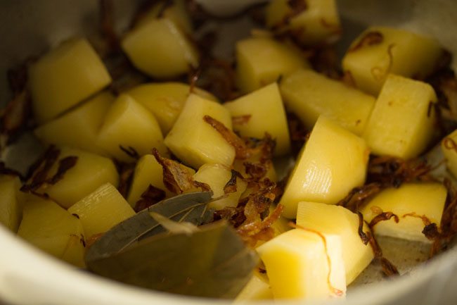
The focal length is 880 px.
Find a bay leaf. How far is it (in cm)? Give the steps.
Pixel: (184, 263)
Endpoints: (87, 265), (257, 260)
Size in the image = √((257 - 87)² + (265 - 260)²) = 170 px
Real size ≈ 4.7 cm
Depth = focal length × real size / size in the image = 880 × 4.7 / 170 = 24.3 cm
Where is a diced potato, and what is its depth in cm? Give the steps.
Pixel: (326, 167)
Endpoints: (284, 215), (354, 134)
Size in the image = √((354 - 284)² + (215 - 134)²) = 107 px
Real size ≈ 3.6 cm
Depth = focal length × real size / size in the image = 880 × 3.6 / 107 = 29.6 cm
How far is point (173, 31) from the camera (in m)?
0.35
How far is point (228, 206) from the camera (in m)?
0.29
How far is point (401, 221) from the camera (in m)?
0.30
